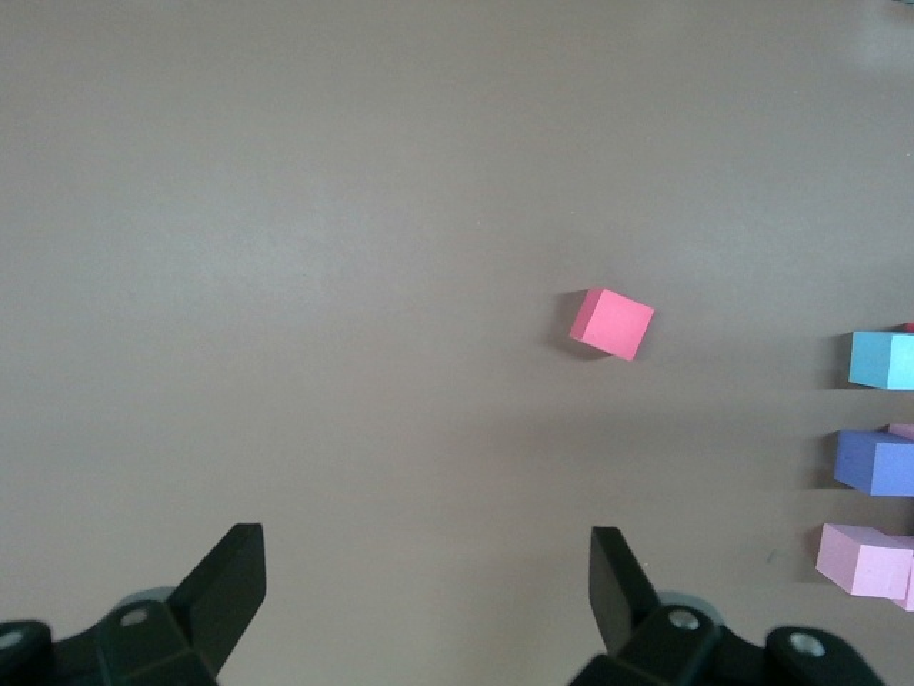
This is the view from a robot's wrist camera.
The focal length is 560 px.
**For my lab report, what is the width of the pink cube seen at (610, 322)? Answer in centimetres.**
7.3 centimetres

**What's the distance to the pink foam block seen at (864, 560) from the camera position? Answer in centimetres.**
61.6 centimetres

